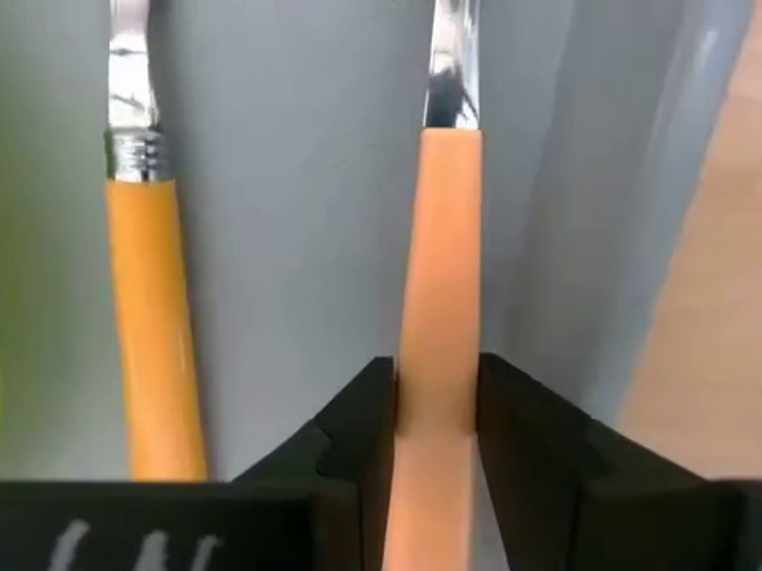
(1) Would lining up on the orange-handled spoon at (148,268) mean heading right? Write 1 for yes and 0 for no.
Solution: 0
